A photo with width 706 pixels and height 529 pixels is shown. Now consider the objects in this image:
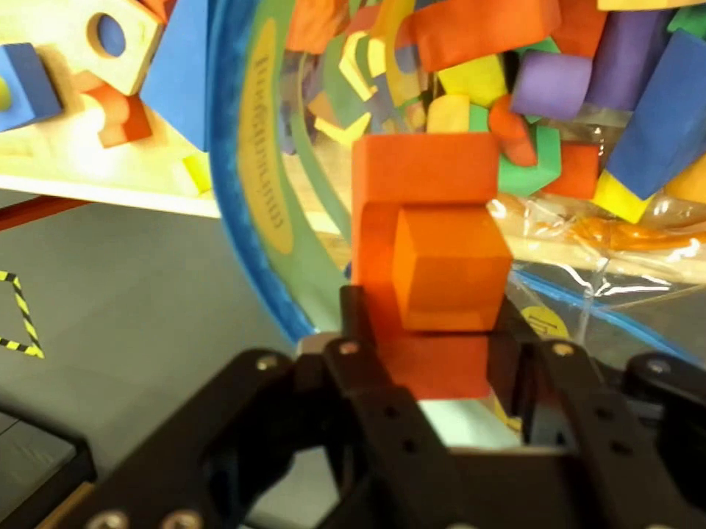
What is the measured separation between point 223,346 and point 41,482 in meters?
1.292

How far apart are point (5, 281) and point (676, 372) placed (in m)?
2.894

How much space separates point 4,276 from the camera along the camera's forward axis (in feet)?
8.047

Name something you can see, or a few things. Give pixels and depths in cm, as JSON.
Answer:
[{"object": "orange block", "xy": [455, 282], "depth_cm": 13.8}]

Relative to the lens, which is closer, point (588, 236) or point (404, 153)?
point (404, 153)

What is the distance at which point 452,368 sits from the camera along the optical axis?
151 mm

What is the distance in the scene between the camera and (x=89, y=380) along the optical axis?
2.552m

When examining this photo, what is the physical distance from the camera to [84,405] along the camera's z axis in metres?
2.665

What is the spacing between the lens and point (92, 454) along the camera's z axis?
2.837 metres

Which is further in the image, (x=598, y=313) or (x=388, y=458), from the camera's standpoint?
(x=598, y=313)

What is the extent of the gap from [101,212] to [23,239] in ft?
1.756

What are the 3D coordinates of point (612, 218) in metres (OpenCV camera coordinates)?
(0.180, -0.032, 0.384)

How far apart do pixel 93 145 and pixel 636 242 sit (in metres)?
0.534

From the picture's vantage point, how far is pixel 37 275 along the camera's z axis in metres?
2.365

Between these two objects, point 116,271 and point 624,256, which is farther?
point 116,271

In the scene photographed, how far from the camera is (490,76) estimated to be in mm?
340

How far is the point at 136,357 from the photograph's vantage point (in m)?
2.342

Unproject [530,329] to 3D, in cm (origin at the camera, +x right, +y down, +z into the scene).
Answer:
(4.6, 1.7, 14.2)
